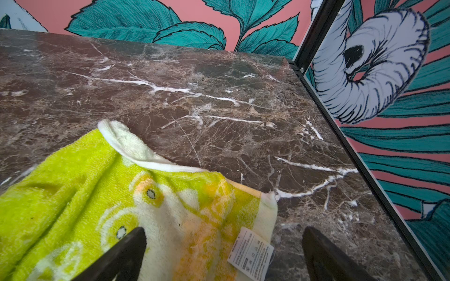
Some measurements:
Would moving the gripper 110 mm in its pointing direction leave it still before the crumpled yellow towel at pixel (97, 199)? Reply YES or NO.
Answer:
NO
Horizontal alignment with the crumpled yellow towel at pixel (97, 199) requires moving which way, left or right?
Answer:
Left
